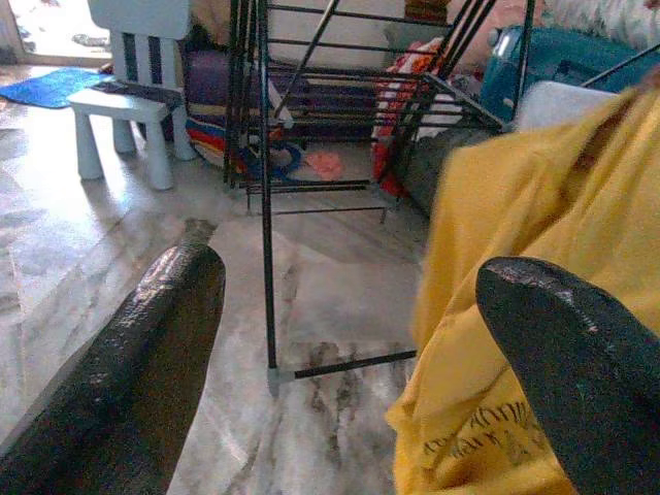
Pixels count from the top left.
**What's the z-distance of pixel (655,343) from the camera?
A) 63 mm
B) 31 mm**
A

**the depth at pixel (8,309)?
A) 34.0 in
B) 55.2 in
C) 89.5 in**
A

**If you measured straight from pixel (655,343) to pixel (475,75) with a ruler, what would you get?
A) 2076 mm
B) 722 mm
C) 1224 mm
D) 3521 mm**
C

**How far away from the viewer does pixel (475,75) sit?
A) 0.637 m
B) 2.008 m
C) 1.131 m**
C

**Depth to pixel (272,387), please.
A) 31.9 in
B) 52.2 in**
A

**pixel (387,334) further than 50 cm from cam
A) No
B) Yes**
B

